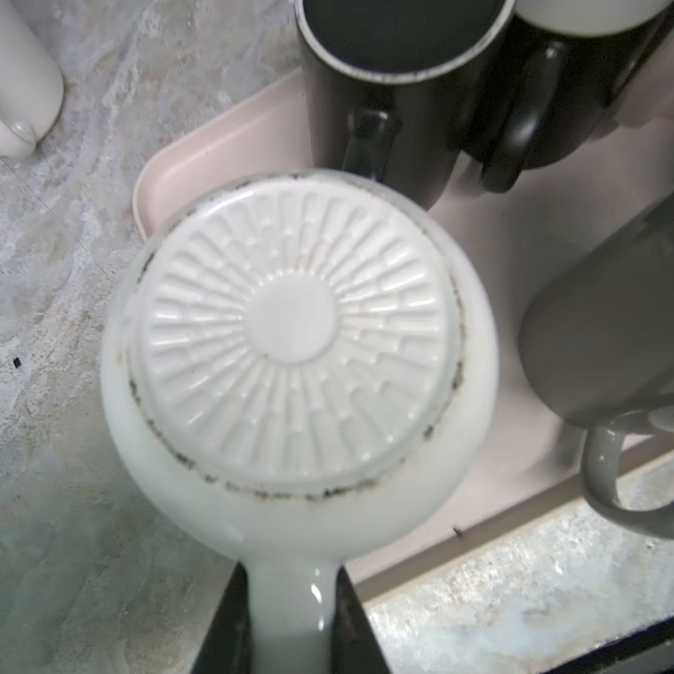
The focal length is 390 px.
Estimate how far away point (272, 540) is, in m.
0.070
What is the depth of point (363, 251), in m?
0.086
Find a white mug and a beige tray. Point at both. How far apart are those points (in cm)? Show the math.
White mug: pixel (294, 336), depth ≈ 8.2 cm
Beige tray: pixel (162, 180), depth ≈ 25.3 cm
Gap across the image ≈ 13.3 cm
Depth gap = 25.3 - 8.2 = 17.1 cm
Distance = √(gap across the image² + depth gap²) = √(13.3² + 17.1²) = 21.7 cm
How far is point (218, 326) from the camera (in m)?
0.083
